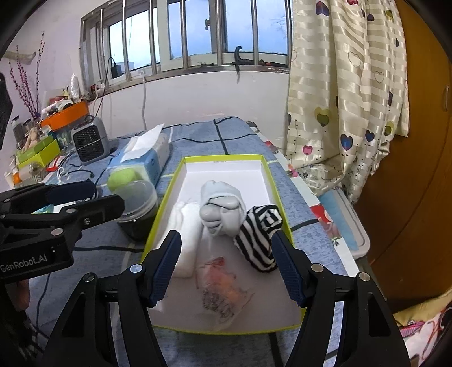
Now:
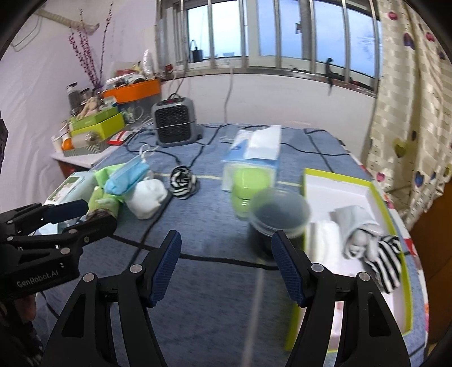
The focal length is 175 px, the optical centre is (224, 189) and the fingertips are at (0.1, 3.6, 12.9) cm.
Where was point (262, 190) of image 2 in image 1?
[122, 186]
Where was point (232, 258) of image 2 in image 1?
[109, 245]
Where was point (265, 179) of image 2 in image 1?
[130, 176]
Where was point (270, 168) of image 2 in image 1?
[139, 165]
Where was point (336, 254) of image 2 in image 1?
[188, 232]
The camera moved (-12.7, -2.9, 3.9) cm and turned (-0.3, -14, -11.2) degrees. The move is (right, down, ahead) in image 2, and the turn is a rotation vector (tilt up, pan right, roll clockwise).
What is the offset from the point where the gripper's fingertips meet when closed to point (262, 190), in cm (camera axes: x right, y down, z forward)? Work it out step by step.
Match in image 1: (122, 186)
Lens distortion: too large to triangulate
Estimated depth ≈ 19.9 cm
Right of the camera = (x - centre x) * depth / focal length = (262 - 224) * 19.9 / 175 = 4.3 cm
Down from the camera = (y - centre y) * depth / focal length = (190 - 189) * 19.9 / 175 = 0.1 cm
From the fingertips = (right, down, depth) - fingertips = (4.3, 0.1, 19.9) - (0.1, 3.6, 12.9) = (4.2, -3.5, 7.0) cm
Between the fingers? no
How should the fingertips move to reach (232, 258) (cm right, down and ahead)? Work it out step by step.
Match in image 1: (109, 245)
Lens distortion: too large to triangulate
Estimated depth ≈ 18.8 cm
Right of the camera ≈ 0.9 cm
Down from the camera ≈ 7.8 cm
From the fingertips = (right, down, depth) - fingertips = (0.9, 7.8, 18.8) - (0.1, 3.6, 12.9) = (0.8, 4.2, 5.9) cm
Between the fingers? no
